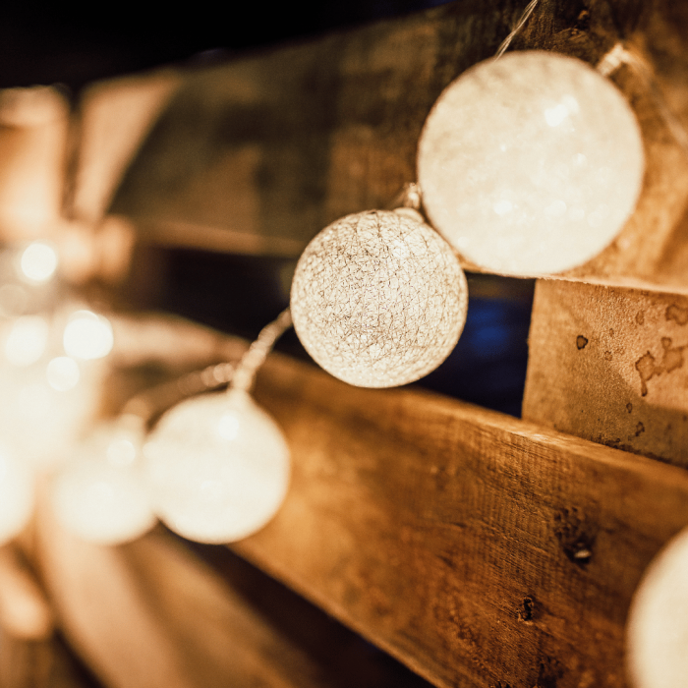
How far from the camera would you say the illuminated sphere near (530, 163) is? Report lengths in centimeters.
15.2 cm.
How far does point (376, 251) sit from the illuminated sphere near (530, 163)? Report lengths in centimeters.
4.6 cm.
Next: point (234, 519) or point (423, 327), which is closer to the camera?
Point (423, 327).
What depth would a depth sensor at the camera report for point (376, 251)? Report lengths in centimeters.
16.4 cm.
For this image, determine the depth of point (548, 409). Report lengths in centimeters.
20.1 cm.
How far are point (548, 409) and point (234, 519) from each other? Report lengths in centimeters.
12.2 cm.
